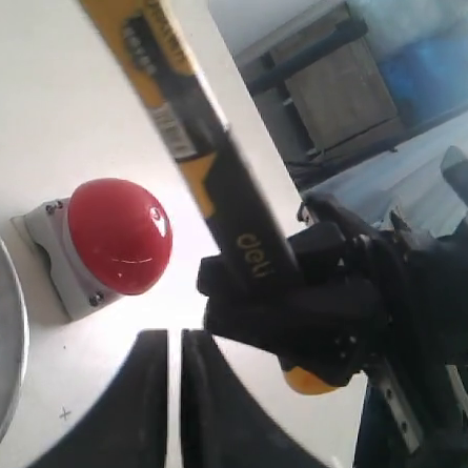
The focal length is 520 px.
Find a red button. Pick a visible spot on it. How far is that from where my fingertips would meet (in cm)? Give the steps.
Where the fingertips would meet: at (181, 366), depth ≈ 12.0 cm
Red button: at (118, 223), depth ≈ 34.6 cm
Ahead = object depth - fingertip depth = 34.6 - 12.0 = 22.6 cm
Right of the fingertips ≈ -3.9 cm
Down from the fingertips ≈ -3.6 cm
Straight-line distance = sqrt(ahead^2 + right^2 + down^2) = sqrt(22.6^2 + (-3.9)^2 + (-3.6)^2) = 23.2 cm
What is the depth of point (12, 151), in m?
0.383
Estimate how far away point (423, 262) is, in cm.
23.1
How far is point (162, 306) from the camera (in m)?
0.457
